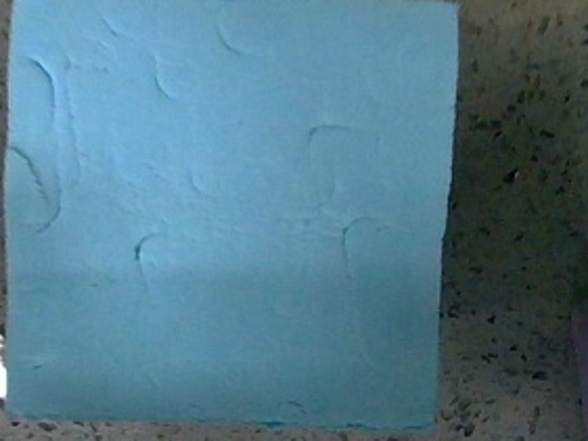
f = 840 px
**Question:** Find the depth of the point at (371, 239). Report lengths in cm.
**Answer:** around 11.1 centimeters

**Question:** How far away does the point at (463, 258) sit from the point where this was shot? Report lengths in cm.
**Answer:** around 16.9 centimeters

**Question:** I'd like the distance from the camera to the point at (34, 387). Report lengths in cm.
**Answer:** around 10.9 centimeters

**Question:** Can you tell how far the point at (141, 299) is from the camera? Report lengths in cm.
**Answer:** around 10.9 centimeters

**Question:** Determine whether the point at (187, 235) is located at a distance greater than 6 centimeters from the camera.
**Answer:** yep

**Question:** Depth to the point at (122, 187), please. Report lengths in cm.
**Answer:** around 10.7 centimeters

